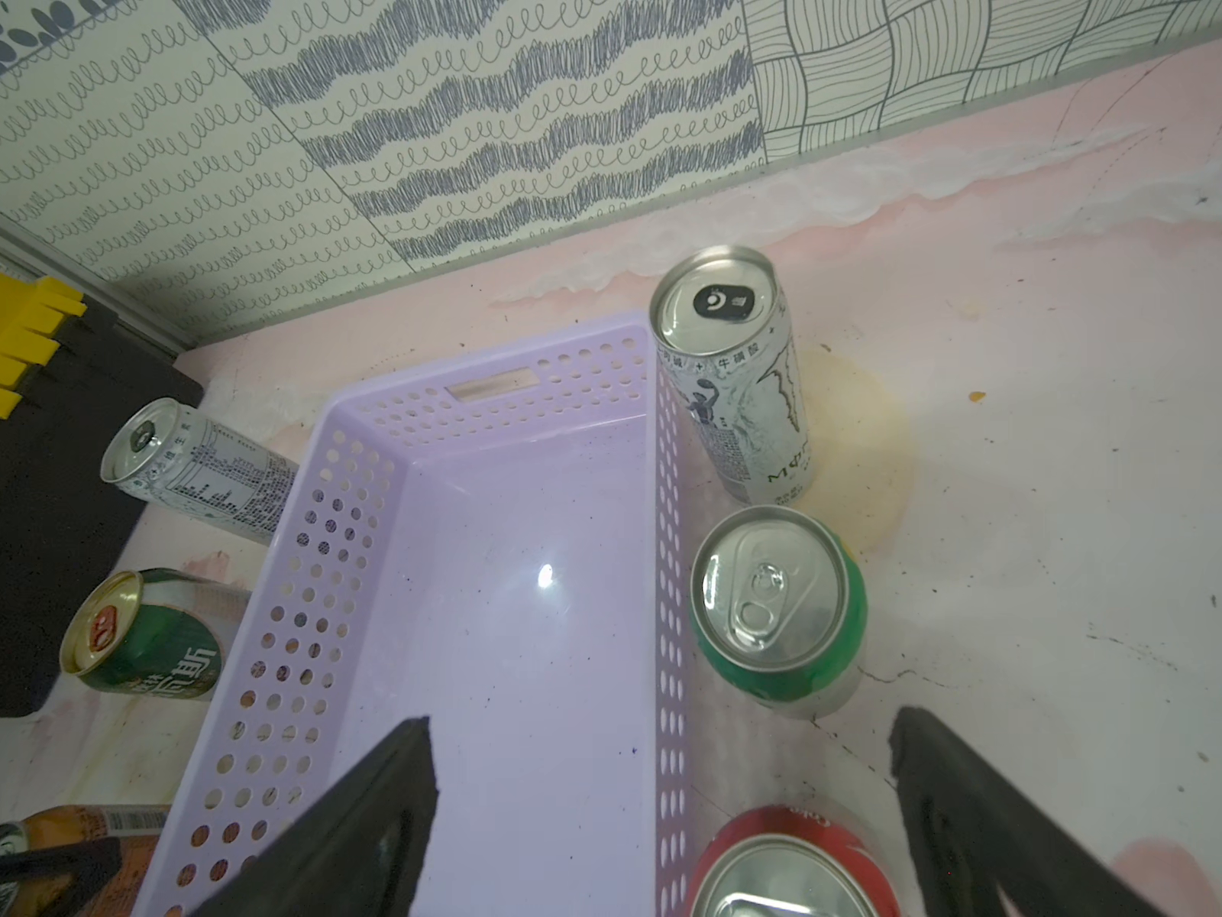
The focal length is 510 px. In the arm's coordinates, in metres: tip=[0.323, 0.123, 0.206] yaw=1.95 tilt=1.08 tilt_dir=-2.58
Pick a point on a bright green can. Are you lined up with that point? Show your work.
Bright green can: at (780, 609)
Going straight down, the gripper lands at: (786, 787)
Offset right in the image ≈ 0.017 m
Offset up in the image ≈ 0.045 m
Image right, in the arm's axes = (cos(yaw), sin(yaw)) = (cos(1.95), sin(1.95)) = (-0.370, 0.929)
Image up, in the arm's axes = (-sin(yaw), cos(yaw)) = (-0.929, -0.370)
Move = offset right × image right + offset up × image up = 0.017 × (-0.370, 0.929) + 0.045 × (-0.929, -0.370) = (-0.048, -0.001) m
Goal = tip + move = (0.323, 0.123) + (-0.048, -0.001) = (0.275, 0.122) m
Distance to move = √((-0.048)² + (-0.001)²) = 0.048 m
Lined up (within 0.02 m)? 0.048 ≥ 0.02, so no
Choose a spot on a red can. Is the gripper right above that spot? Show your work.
Red can: at (785, 861)
Going straight down, the gripper lands at: (786, 787)
Offset right in the image ≈ 0.010 m
Offset up in the image ≈ -0.020 m
Image right, in the arm's axes = (cos(yaw), sin(yaw)) = (cos(1.95), sin(1.95)) = (-0.370, 0.929)
Image up, in the arm's axes = (-sin(yaw), cos(yaw)) = (-0.929, -0.370)
Move = offset right × image right + offset up × image up = 0.010 × (-0.370, 0.929) + (-0.020) × (-0.929, -0.370) = (0.015, 0.017) m
Goal = tip + move = (0.323, 0.123) + (0.015, 0.017) = (0.338, 0.140) m
Distance to move = √(0.015² + 0.017²) = 0.023 m
Lined up (within 0.02 m)? 0.023 ≥ 0.02, so no
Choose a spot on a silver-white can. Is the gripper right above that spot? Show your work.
Silver-white can: at (719, 307)
Going straight down, the gripper lands at: (786, 787)
Offset right in the image ≈ 0.010 m (as if seen from straight overhead; perspective puts the point's pixel left of the landing spot)
Offset up in the image ≈ 0.148 m
Image right, in the arm's axes = (cos(yaw), sin(yaw)) = (cos(1.95), sin(1.95)) = (-0.370, 0.929)
Image up, in the arm's axes = (-sin(yaw), cos(yaw)) = (-0.929, -0.370)
Move = offset right × image right + offset up × image up = 0.010 × (-0.370, 0.929) + 0.148 × (-0.929, -0.370) = (-0.141, -0.045) m
Goal = tip + move = (0.323, 0.123) + (-0.141, -0.045) = (0.182, 0.078) m
Distance to move = √((-0.141)² + (-0.045)²) = 0.148 m
Lined up (within 0.02 m)? 0.148 ≥ 0.02, so no
